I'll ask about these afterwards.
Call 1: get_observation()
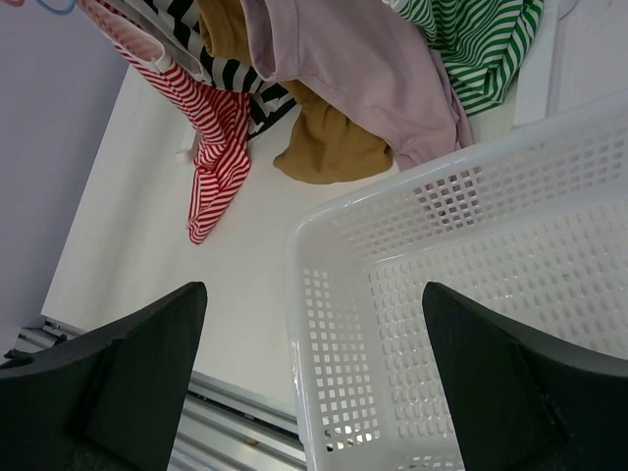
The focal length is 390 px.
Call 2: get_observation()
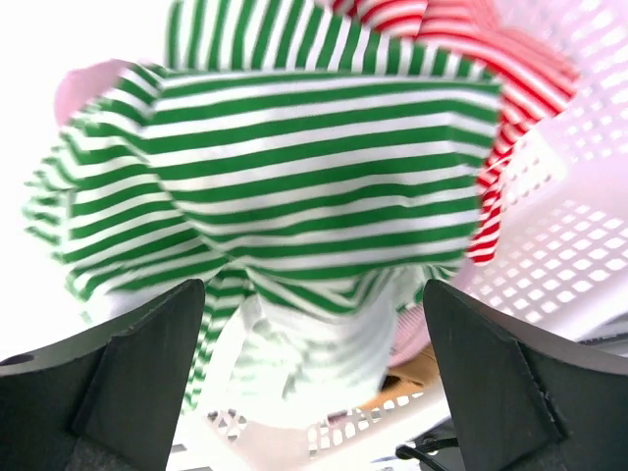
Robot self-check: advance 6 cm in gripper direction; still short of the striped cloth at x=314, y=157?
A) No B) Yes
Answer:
A) No
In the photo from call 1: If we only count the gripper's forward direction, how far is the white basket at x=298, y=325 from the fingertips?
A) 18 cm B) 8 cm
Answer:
B) 8 cm
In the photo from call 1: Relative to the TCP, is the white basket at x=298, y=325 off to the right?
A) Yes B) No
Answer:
B) No
